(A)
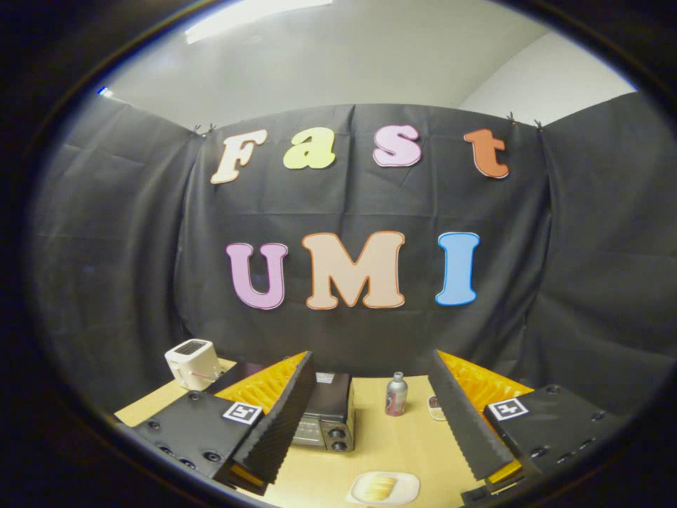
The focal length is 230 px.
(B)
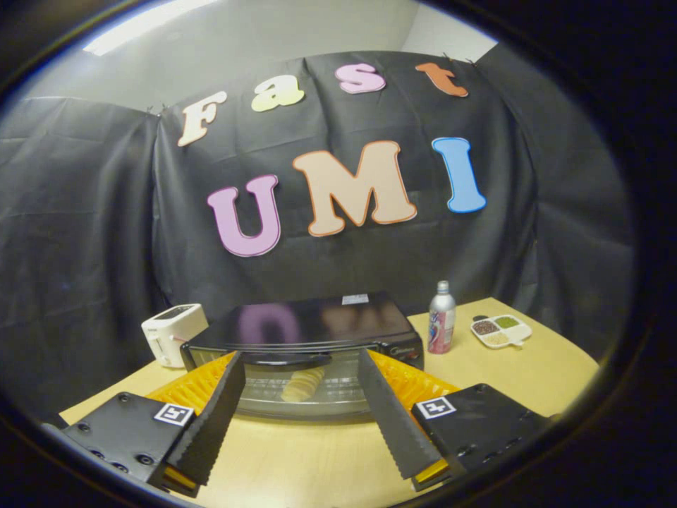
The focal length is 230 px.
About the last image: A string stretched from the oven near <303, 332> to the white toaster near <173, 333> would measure 39.5 centimetres.
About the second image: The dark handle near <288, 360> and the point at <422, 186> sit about 69.7 centimetres from each other.
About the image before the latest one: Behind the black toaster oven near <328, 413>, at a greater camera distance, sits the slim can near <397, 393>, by 14.2 centimetres.
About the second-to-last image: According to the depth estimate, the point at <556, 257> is 60.9 centimetres from the camera.
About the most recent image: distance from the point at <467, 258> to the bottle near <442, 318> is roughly 36.7 centimetres
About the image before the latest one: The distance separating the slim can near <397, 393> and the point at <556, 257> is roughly 83.3 centimetres.
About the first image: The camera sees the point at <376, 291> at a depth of 79.7 centimetres.
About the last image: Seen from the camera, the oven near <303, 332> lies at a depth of 29.8 centimetres.
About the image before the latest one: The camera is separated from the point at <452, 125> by 75.9 centimetres.
